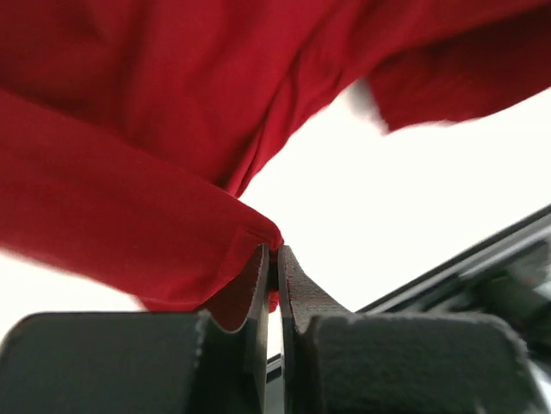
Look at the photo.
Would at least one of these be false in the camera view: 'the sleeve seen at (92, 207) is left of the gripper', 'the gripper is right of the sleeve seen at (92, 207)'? no
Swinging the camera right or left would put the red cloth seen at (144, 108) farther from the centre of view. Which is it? right
